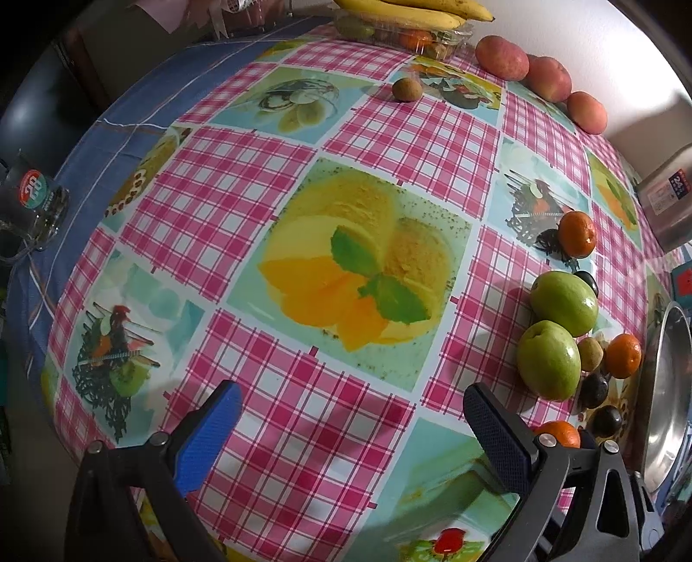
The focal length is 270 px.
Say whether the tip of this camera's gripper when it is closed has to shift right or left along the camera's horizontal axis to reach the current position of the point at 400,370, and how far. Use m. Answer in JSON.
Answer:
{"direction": "right", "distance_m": 0.027}

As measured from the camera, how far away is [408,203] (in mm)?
159

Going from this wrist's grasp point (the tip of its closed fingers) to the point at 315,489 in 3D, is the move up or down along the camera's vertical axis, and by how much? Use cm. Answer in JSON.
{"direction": "down", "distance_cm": 6.2}

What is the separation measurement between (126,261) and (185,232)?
5.8 cm

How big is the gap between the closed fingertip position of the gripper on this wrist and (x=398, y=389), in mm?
28

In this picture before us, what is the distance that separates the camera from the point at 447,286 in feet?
0.487

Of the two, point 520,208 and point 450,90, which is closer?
point 520,208

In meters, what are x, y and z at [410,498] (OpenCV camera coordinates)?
(0.033, 0.107, 0.115)

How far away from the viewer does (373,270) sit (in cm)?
14.8

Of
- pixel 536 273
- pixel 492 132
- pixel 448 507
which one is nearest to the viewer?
pixel 448 507

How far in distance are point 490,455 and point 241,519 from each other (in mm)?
133

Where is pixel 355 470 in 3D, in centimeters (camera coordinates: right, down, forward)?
(0.3, 8.7, 11.9)

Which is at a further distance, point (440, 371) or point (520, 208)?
point (520, 208)

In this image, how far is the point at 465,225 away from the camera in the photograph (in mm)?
159

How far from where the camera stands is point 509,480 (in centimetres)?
6.2

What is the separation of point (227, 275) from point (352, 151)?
0.394ft

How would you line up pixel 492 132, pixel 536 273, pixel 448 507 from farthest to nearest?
1. pixel 492 132
2. pixel 536 273
3. pixel 448 507

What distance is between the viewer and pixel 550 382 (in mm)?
109

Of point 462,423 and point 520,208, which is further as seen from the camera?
point 520,208

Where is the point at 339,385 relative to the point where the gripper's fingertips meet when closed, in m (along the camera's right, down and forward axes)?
(-0.005, 0.007, 0.001)

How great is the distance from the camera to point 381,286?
14.6 centimetres

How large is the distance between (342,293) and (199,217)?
0.112 metres

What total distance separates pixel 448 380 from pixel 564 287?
8.9 cm

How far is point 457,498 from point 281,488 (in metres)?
0.101

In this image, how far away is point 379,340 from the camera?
13.9 cm

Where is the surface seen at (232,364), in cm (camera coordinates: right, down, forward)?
(-6.4, 3.3, 13.1)

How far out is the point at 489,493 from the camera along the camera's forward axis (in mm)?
117
